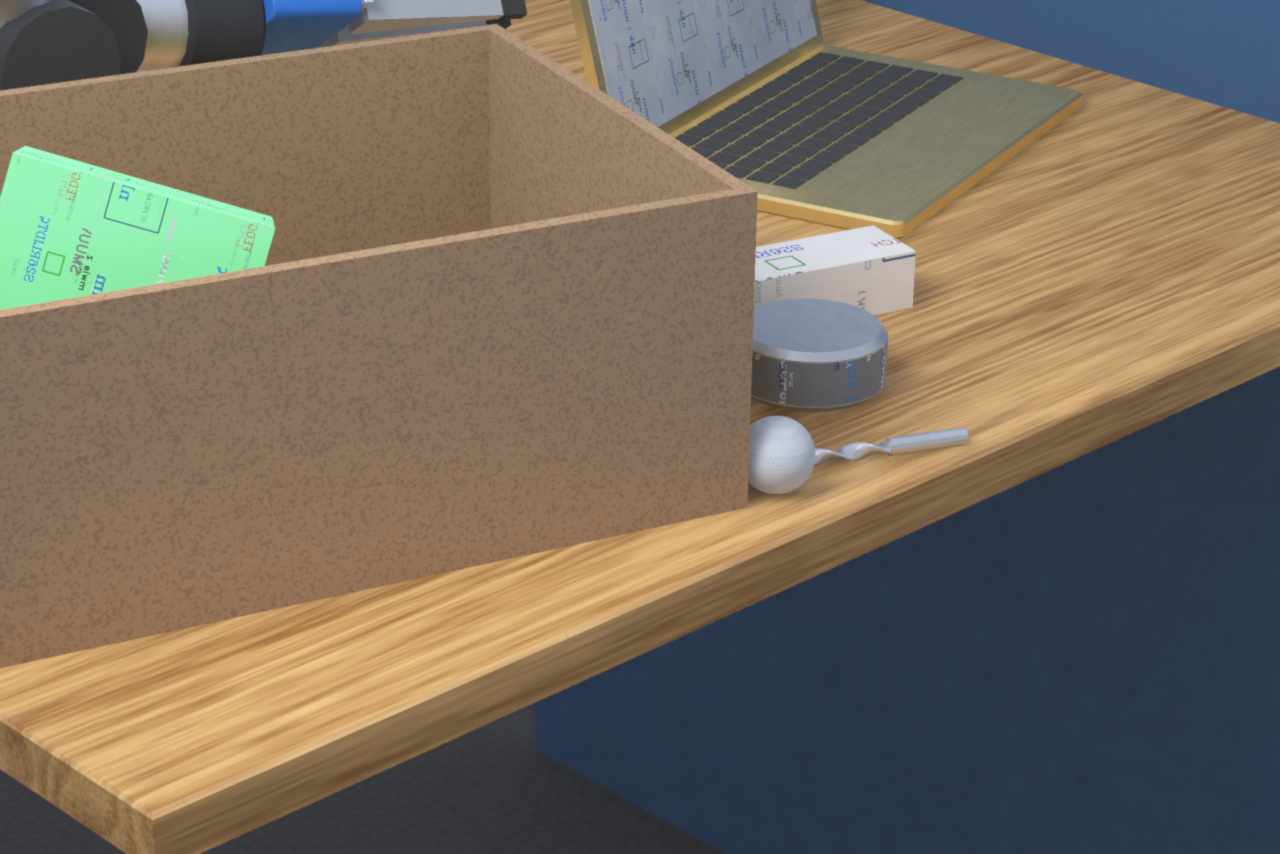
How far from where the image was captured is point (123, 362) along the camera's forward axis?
1388 millimetres

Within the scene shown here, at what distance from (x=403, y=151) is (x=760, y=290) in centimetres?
21.6

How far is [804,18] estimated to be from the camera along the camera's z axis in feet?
7.31

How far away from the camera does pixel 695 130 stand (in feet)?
6.80

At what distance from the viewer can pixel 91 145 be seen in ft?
5.44

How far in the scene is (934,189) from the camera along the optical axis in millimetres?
1979

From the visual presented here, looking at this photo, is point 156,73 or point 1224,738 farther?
point 1224,738

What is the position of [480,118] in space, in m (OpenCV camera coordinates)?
(-0.090, -0.174, 1.762)

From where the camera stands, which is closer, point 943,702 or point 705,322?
point 705,322

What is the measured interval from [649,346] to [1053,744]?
1048 millimetres

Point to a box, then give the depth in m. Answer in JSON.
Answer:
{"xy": [112, 232], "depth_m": 1.435}

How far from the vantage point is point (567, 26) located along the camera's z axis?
2.32 metres

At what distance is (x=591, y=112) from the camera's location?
1644 millimetres

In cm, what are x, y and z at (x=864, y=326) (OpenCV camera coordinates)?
(12.3, -5.5, 171.1)

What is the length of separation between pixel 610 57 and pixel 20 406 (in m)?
0.72

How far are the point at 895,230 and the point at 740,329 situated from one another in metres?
0.41

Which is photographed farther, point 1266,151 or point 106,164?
point 1266,151

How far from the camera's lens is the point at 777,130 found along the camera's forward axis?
6.815ft

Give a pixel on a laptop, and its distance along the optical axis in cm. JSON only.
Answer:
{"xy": [811, 107], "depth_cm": 212.0}
